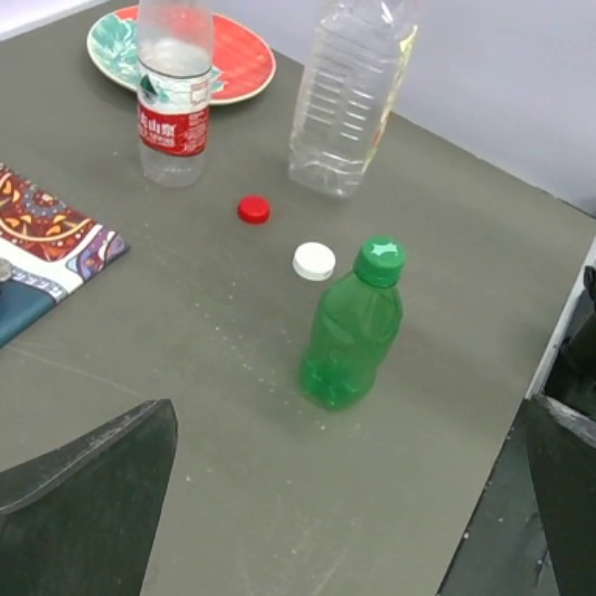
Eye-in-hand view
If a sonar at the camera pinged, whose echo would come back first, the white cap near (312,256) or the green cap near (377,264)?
the green cap
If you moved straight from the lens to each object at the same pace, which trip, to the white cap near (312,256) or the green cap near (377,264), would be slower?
the white cap
